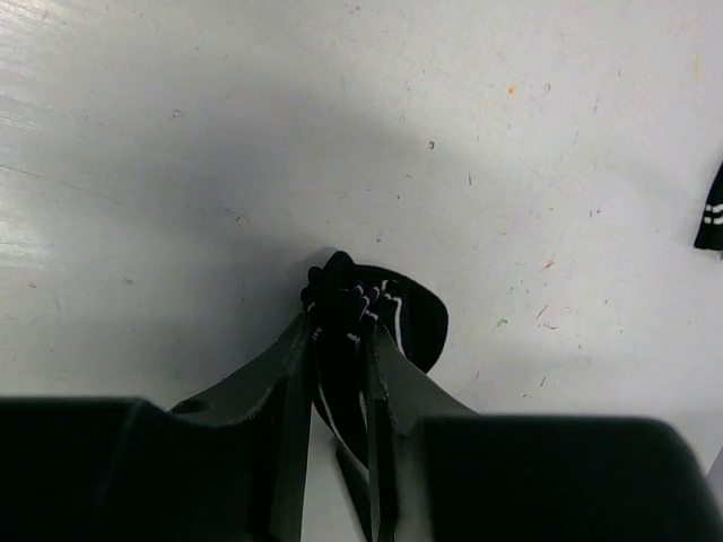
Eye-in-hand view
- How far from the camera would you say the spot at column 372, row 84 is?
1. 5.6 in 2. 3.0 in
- 1
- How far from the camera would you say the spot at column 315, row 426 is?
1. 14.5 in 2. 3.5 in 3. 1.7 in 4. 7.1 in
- 4
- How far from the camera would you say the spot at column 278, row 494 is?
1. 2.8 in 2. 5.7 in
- 1
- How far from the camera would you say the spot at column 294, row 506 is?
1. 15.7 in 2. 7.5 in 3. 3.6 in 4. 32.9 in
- 3
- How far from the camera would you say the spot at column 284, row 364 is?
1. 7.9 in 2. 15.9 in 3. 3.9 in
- 3
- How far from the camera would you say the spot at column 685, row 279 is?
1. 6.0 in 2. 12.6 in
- 2
